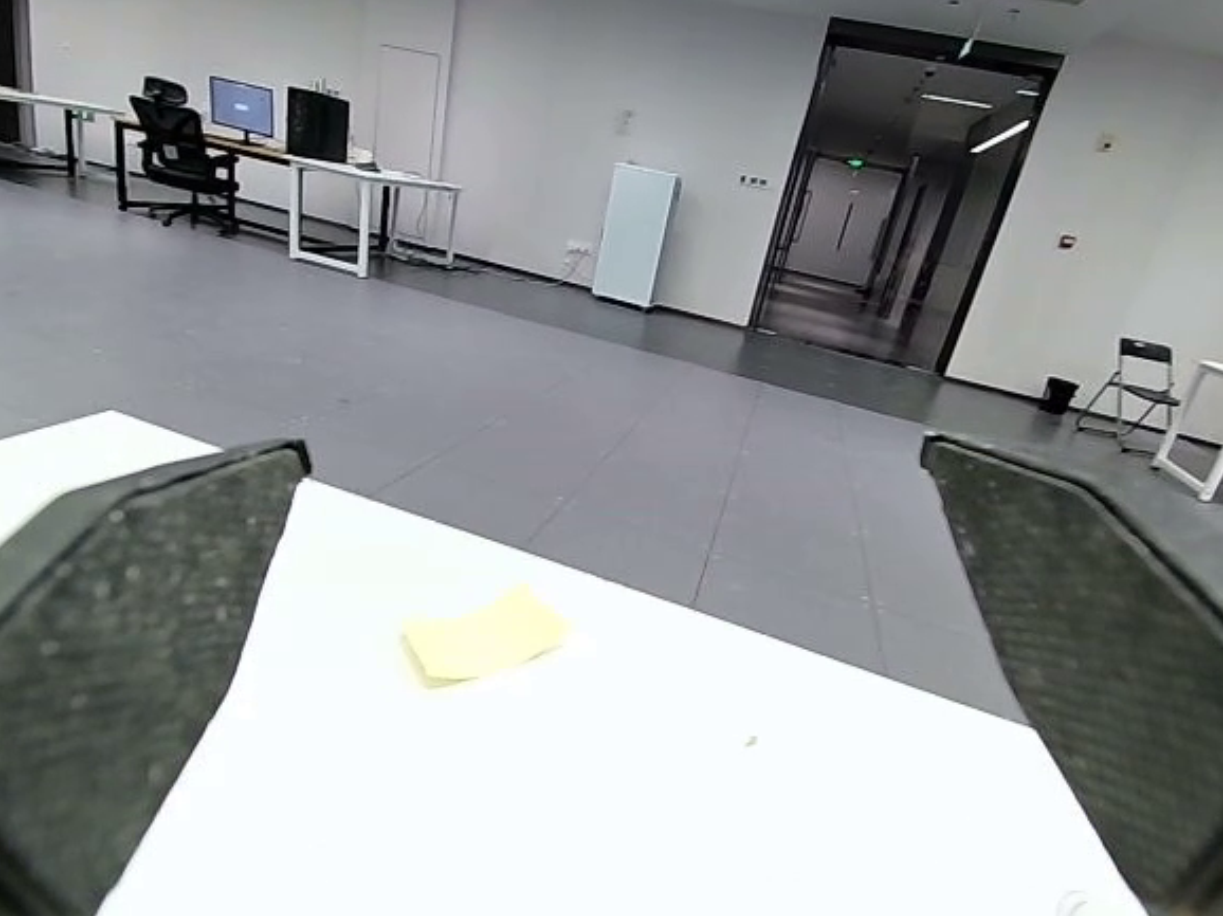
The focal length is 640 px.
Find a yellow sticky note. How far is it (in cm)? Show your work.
Position in the image: (475, 646)
Edges: (415, 659), (558, 613)
Apparent size = √((558 - 415)² + (659 - 613)²) = 150 px
True size ≈ 9.0 cm
Distance from the camera = focal length × true size / apparent size = 640 × 9.0 / 150 = 38.4 cm
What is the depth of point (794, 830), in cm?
29.8
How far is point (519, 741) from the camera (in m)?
0.313
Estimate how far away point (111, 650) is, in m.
0.061
